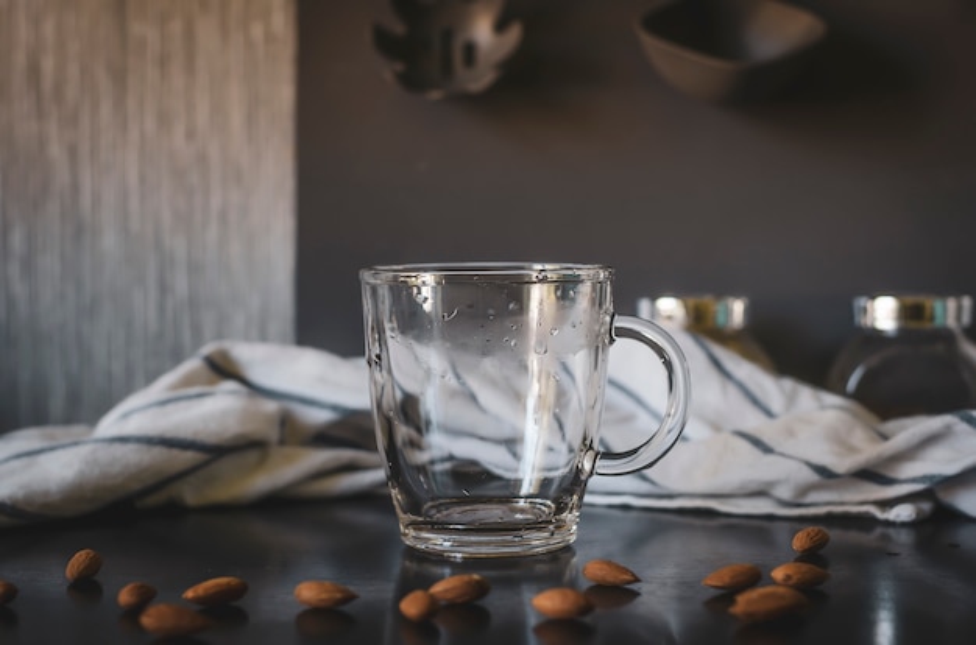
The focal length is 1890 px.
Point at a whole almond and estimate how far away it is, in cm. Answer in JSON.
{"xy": [766, 603], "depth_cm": 58.8}
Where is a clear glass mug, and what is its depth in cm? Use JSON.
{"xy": [501, 398], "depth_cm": 66.8}
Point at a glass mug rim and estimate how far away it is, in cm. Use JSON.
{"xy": [487, 271], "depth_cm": 65.9}
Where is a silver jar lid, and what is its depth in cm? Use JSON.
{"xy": [912, 312], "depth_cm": 95.2}
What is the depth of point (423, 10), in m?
1.144
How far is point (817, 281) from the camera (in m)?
1.120
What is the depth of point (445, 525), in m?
0.674
